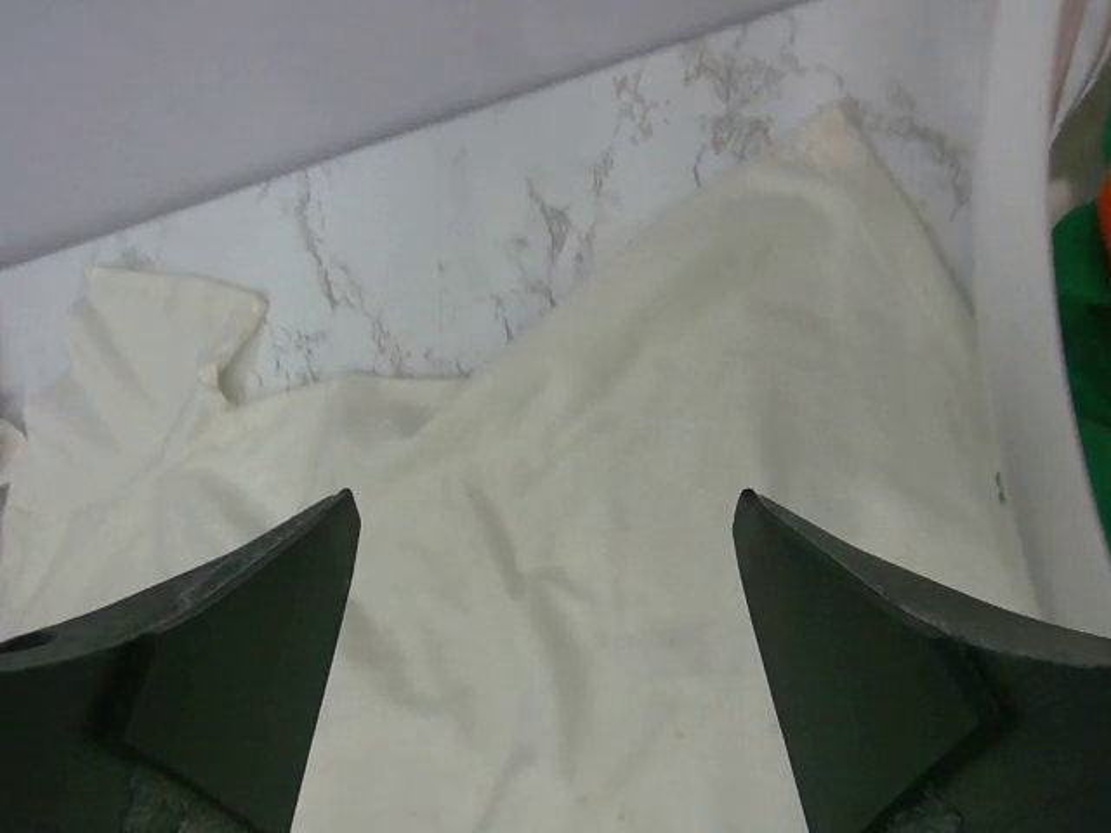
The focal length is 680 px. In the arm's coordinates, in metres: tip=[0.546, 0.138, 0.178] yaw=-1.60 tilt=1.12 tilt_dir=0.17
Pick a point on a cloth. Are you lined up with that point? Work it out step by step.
Cloth: pixel (545, 669)
Where the gripper would land, going straight down: (695, 539)
Error right in the picture: about -0.073 m
Error up in the picture: about -0.057 m
Picture right, in the arm's axes = (cos(yaw), sin(yaw)) = (cos(-1.60), sin(-1.60)) = (-0.029, -1.000)
Picture up, in the arm's axes = (-sin(yaw), cos(yaw)) = (1.000, -0.029)
Move = error right * picture right + error up * picture up = -0.073 * (-0.029, -1.000) + (-0.057) * (1.000, -0.029) = (-0.055, 0.075) m
Goal = tip + move = (0.546, 0.138) + (-0.055, 0.075) = (0.491, 0.213) m
Length of the move = sqrt((-0.055)^2 + 0.075^2) = 0.093 m
Lined up (within 0.02 m)? 0.093 >= 0.02, so no
